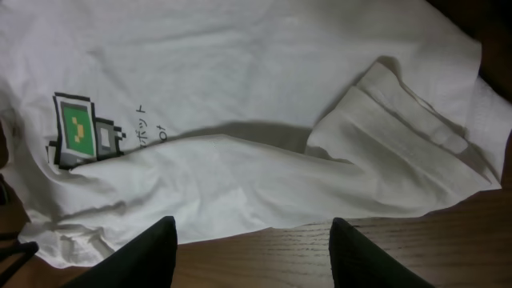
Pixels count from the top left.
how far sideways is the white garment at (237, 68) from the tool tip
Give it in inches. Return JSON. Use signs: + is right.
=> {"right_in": -0.6}
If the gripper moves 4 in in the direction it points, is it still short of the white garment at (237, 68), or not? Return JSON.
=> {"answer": true}
